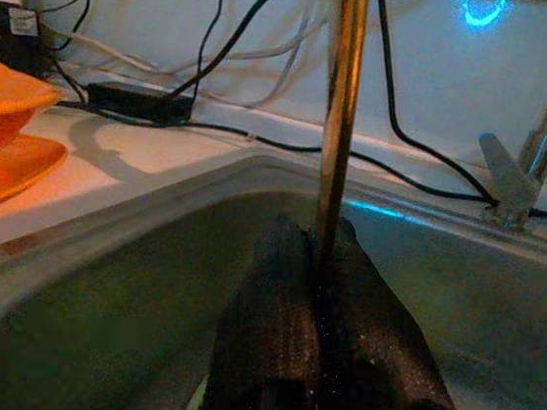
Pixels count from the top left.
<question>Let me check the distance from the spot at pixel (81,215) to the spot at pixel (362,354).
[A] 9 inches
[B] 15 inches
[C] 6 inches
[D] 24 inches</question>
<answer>A</answer>
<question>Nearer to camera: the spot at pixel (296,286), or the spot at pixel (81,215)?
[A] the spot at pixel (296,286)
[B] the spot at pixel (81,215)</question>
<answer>A</answer>
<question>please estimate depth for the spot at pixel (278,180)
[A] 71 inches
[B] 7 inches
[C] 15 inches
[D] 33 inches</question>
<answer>C</answer>
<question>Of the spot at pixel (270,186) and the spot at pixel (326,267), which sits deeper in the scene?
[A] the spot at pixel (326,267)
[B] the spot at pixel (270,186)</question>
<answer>B</answer>
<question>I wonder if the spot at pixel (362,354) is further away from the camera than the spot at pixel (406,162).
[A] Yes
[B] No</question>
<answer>B</answer>
